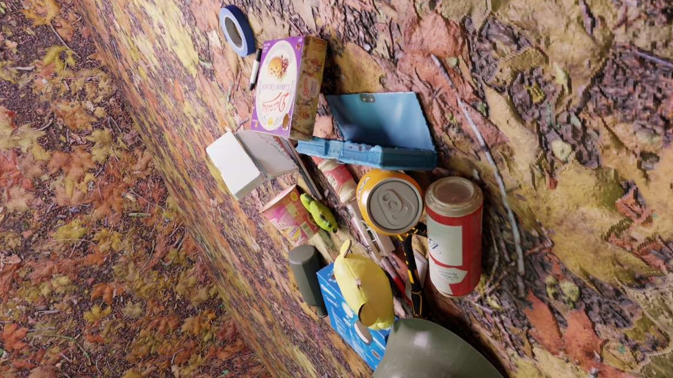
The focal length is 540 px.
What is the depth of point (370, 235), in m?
0.883
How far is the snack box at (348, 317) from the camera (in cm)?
116.4
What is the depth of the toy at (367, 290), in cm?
92.7
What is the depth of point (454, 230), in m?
0.641
